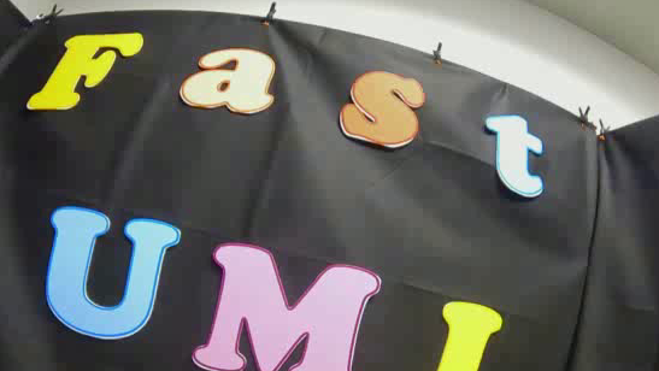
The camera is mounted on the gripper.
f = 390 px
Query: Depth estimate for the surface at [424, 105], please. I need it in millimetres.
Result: 1040 millimetres.
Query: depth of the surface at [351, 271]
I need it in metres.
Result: 0.808 metres.
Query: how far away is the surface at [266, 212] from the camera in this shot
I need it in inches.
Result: 33.1 inches.
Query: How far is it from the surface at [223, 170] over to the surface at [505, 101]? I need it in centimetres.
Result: 86.4 centimetres.
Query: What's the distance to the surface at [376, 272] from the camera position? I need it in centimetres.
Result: 81.9 centimetres.
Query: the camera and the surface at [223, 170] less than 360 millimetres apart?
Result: Nope.
